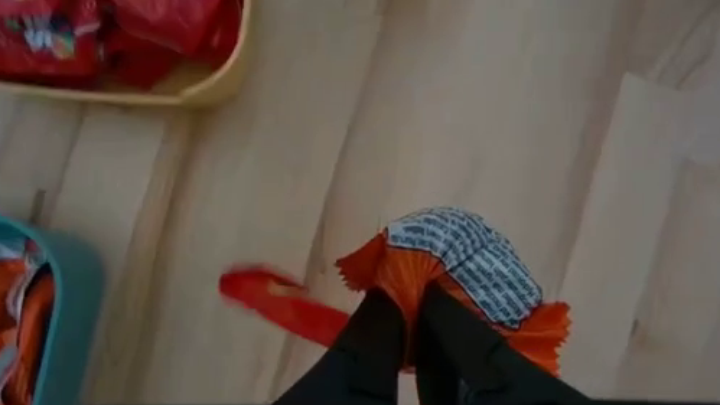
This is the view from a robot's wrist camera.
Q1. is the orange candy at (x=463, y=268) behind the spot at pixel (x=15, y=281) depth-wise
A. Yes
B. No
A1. B.

